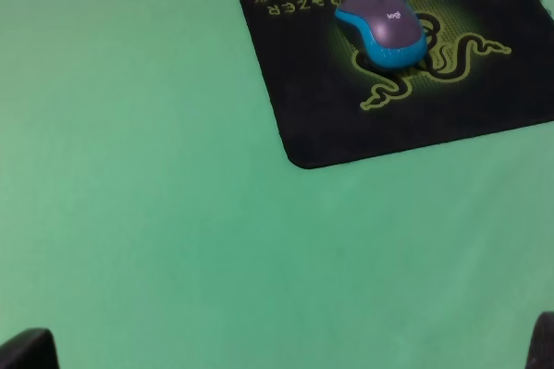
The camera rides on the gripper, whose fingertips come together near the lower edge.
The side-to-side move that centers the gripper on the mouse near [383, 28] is 9.5 centimetres right.
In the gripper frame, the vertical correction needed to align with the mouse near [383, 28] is 4.1 centimetres up.
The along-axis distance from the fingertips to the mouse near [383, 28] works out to 40.4 centimetres.
